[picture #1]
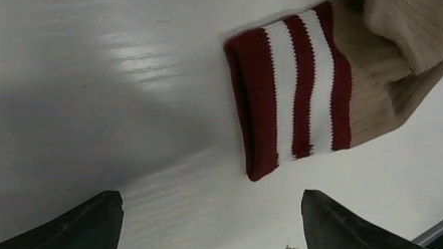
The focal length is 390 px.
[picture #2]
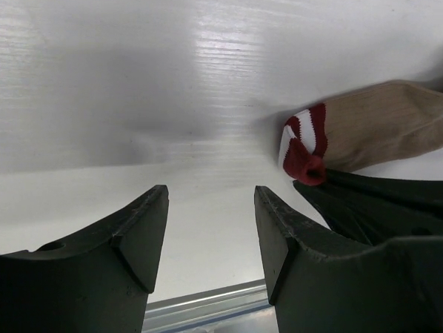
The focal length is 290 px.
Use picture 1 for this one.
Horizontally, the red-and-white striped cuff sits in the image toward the right.
